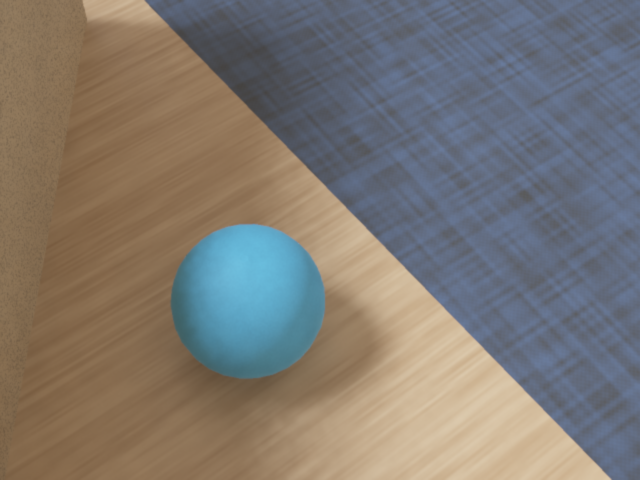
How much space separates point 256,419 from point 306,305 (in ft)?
0.173

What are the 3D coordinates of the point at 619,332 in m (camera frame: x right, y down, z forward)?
(0.119, 0.037, 0.377)

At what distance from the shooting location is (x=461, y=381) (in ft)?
1.190

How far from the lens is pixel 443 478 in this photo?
0.341 m

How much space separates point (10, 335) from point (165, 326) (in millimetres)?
59

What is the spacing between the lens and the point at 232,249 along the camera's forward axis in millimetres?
328

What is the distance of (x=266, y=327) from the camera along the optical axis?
1.059ft

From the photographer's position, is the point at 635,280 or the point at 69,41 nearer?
the point at 635,280

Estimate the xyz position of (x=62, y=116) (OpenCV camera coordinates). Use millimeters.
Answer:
(-116, -55, 424)

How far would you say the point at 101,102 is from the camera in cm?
44.3

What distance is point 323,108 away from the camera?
44.3cm

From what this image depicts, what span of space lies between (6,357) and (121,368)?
0.144 feet

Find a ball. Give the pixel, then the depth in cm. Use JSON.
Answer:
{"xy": [247, 301], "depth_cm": 32.1}

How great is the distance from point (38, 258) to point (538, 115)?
23.4 centimetres

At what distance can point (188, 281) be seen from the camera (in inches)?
12.99

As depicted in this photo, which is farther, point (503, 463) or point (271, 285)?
point (503, 463)

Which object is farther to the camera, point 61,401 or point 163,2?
point 163,2

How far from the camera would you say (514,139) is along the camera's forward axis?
17.07 inches
